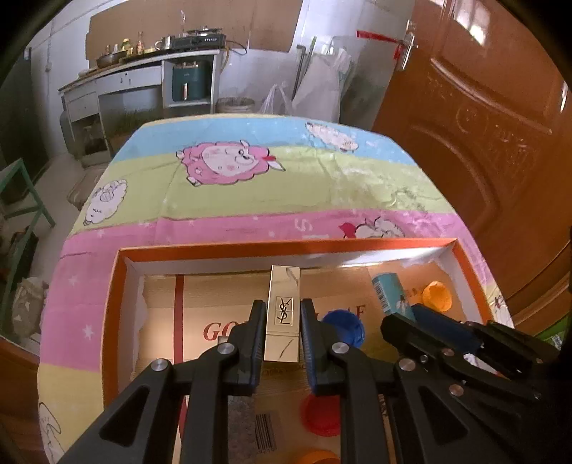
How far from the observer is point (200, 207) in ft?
0.625

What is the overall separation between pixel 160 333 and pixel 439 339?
0.163 m

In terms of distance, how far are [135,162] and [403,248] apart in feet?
1.060

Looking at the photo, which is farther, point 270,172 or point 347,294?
point 270,172

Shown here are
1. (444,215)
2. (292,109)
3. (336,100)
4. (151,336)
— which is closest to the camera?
(151,336)

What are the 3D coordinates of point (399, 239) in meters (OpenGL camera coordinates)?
(0.093, 0.008, -0.160)

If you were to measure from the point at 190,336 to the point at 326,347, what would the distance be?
0.284ft

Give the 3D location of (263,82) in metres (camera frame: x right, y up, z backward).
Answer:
(-0.165, 1.328, -1.364)

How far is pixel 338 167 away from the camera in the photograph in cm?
27.1

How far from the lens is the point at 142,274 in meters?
0.134

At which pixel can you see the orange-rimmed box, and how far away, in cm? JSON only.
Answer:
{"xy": [286, 248], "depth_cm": 14.3}

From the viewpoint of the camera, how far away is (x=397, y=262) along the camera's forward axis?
7.22 inches

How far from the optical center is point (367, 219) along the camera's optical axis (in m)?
0.217

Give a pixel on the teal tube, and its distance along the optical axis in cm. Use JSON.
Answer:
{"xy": [390, 293], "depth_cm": 13.0}

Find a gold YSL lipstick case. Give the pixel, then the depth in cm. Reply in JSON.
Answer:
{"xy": [283, 314], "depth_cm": 11.2}

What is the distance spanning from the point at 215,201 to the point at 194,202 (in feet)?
0.067

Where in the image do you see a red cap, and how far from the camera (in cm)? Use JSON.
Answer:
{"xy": [322, 416], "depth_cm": 9.4}

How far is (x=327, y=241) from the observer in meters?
0.146

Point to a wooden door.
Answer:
(483, 107)

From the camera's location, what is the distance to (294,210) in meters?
0.207

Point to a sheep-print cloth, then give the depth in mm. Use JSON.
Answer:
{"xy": [250, 186], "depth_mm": 219}

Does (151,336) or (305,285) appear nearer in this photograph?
(151,336)

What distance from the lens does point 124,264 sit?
11.6 cm
